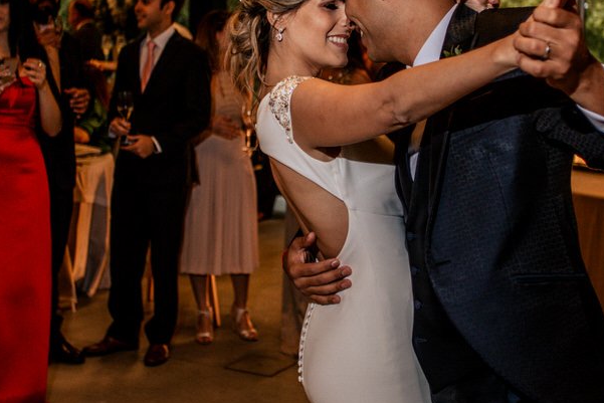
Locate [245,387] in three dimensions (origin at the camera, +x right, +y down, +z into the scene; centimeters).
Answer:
(-24, 80, 445)

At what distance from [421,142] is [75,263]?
4417 mm

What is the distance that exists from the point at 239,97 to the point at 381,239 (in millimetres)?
3243

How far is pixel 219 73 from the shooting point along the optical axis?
5.25 metres

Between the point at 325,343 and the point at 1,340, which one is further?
the point at 1,340

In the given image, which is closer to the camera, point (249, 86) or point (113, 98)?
point (249, 86)

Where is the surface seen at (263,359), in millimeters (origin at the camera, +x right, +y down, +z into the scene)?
(-180, 741, 4857)

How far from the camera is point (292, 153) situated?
198 centimetres

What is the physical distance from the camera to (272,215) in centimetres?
864

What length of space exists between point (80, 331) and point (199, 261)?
0.71 meters

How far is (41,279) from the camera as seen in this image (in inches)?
159

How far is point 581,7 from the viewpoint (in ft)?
23.5

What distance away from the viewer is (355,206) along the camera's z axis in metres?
2.01

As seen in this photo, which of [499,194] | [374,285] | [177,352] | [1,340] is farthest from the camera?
[177,352]

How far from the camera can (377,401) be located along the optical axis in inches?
75.8

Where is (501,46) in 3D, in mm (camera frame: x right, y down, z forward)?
(272, -211, 1411)

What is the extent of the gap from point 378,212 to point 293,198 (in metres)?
0.18

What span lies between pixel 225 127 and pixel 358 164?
128 inches

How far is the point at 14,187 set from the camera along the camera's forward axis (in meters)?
3.97

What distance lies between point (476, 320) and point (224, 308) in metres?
4.23

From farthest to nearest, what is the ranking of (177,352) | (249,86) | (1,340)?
(177,352) > (1,340) > (249,86)

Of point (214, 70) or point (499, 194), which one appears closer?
point (499, 194)

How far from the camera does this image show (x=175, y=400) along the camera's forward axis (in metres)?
4.24
